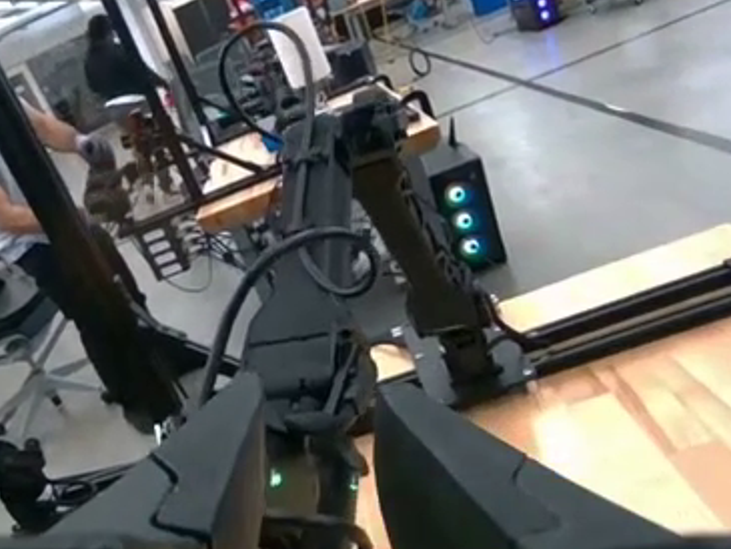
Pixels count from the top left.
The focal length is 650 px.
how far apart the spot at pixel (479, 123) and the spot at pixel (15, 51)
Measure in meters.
It comes to 3.32 m.
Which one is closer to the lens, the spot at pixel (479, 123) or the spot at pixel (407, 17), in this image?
The spot at pixel (479, 123) is closer.
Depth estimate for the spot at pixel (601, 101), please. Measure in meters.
The spot at pixel (601, 101) sits about 4.06 m away.
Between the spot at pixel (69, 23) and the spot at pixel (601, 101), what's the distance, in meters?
approx 3.67 m
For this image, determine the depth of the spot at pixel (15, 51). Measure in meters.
About 4.37 m.
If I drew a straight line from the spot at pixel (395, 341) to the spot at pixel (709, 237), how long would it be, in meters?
I'd say 0.43 m.
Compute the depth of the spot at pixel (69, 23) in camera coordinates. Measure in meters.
That's 4.55 m.
